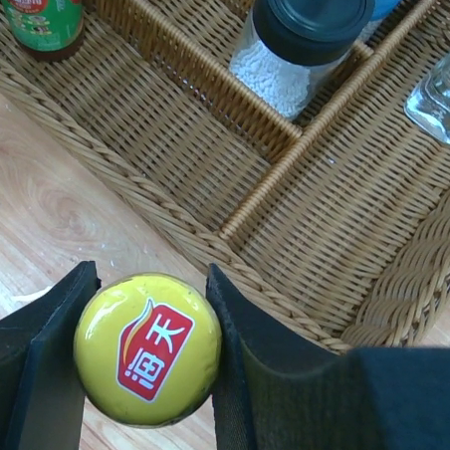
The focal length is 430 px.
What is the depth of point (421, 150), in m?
0.337
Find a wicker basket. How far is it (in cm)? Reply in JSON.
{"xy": [345, 214], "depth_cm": 31.9}
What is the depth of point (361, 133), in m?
0.338
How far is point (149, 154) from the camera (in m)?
0.318
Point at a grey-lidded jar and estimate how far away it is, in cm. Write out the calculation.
Position in the image: (307, 16)
Edges: (254, 3), (343, 59)
Size in pixels = √((343 - 254)² + (59 - 3)²) = 105 px
Actual size ≈ 6.0 cm
Distance = focal length · actual size / size in pixels = 430 · 6.0 / 105 = 24.6 cm
